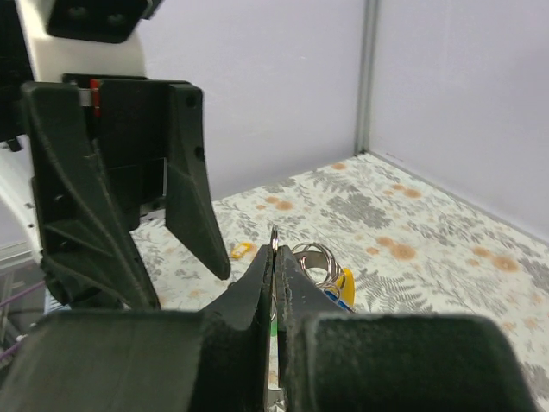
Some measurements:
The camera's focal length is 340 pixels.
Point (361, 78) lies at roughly 92.8 centimetres from the camera.
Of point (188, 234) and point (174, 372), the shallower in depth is point (174, 372).
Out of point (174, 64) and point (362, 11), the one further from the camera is point (362, 11).
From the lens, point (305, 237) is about 67.8 centimetres away.
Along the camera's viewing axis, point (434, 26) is 71.7 centimetres out.
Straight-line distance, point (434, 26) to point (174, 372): 86.8 centimetres.
